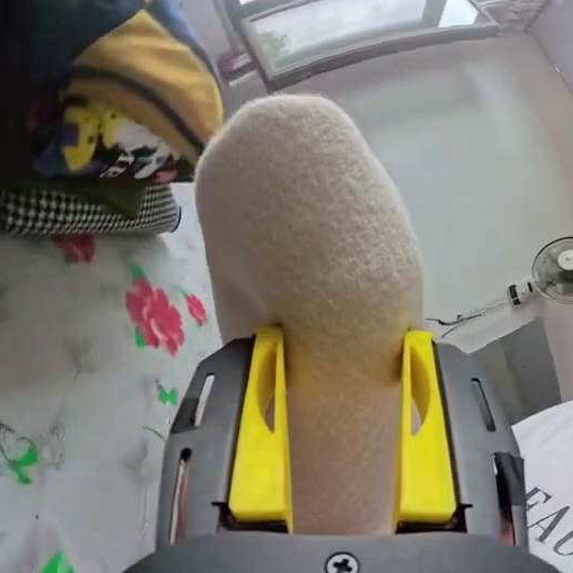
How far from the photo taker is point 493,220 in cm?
186.4

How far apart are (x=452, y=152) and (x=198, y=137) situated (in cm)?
210.6

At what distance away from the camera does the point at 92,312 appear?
0.461 metres

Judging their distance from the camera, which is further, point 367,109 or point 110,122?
point 367,109

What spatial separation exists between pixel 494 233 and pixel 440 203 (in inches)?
17.83

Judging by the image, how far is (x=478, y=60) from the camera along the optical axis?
1830 millimetres

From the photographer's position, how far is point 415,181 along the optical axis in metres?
1.995

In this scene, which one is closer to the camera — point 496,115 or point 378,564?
point 378,564

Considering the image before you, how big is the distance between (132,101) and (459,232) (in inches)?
83.94

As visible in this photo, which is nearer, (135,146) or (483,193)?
(135,146)

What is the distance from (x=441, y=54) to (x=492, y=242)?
1.592 m

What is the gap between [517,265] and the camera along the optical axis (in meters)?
1.822

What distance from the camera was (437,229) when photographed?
1.973 m

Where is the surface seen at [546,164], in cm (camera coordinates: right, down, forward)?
(190.8, -103.4, 172.6)

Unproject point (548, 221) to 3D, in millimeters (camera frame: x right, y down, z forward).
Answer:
(1906, -567, 1741)

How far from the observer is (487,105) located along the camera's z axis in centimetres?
183.1

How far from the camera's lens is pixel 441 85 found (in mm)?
1908
